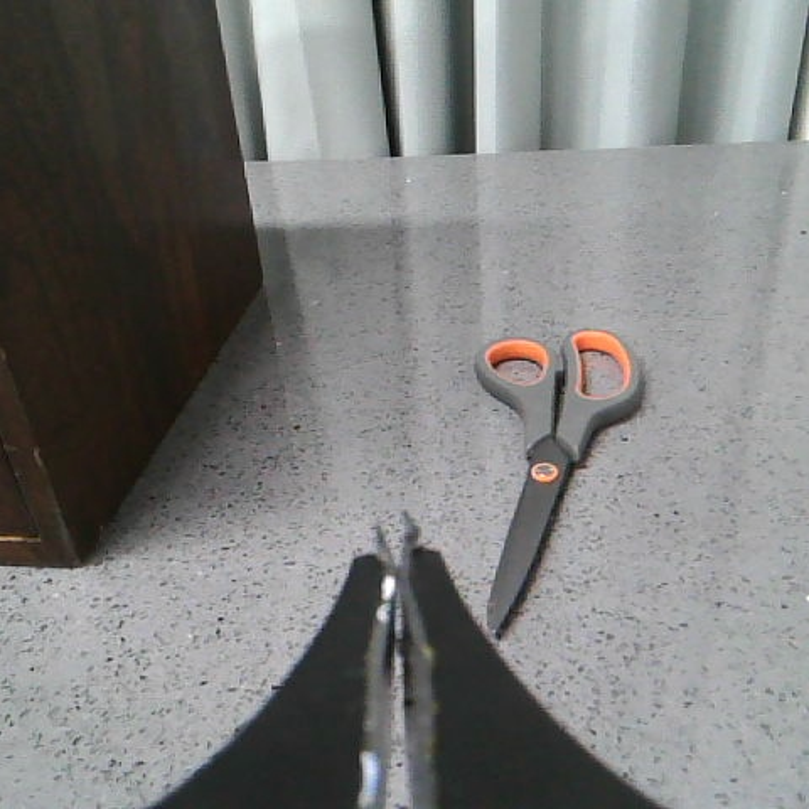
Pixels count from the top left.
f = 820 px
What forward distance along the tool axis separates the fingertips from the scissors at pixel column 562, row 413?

Around 23.7 centimeters.

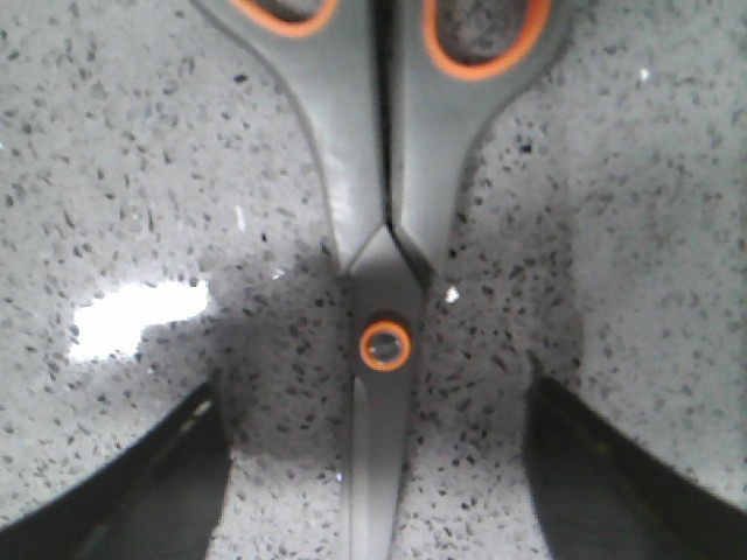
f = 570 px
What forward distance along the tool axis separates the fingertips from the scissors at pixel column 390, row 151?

Around 1.4 centimeters.

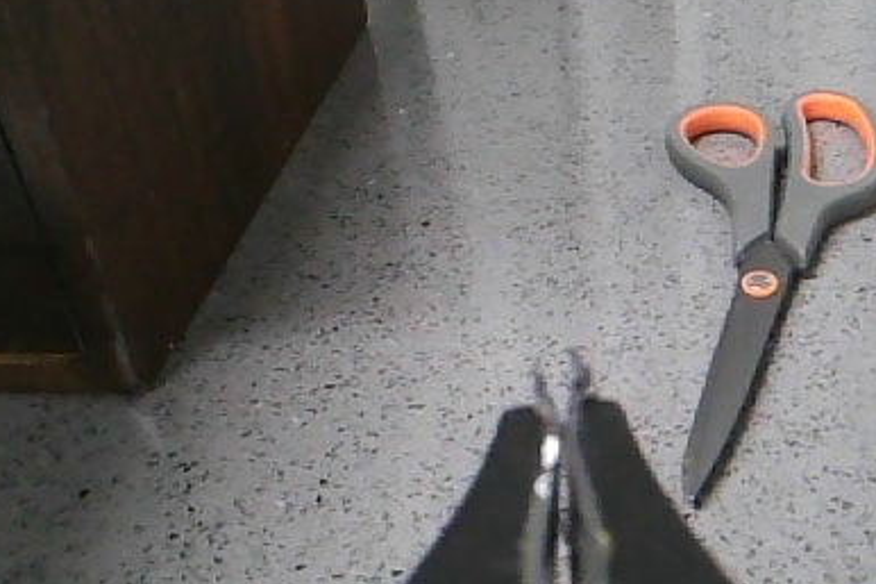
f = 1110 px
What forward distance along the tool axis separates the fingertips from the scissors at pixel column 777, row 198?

Around 24.7 centimeters.

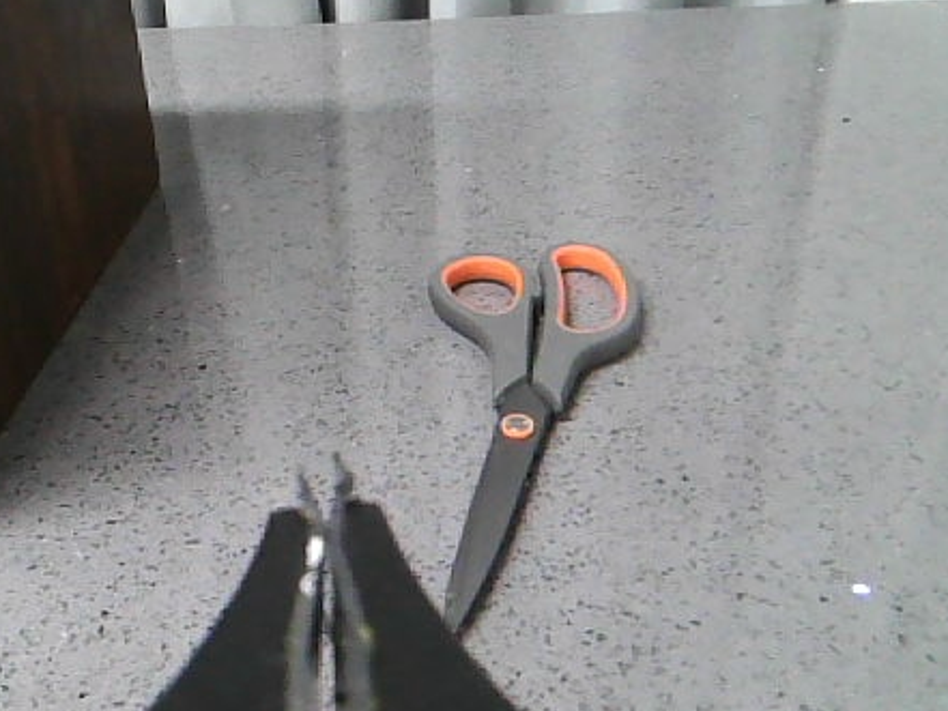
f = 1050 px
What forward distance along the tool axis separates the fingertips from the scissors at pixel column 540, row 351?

Around 23.3 centimeters.

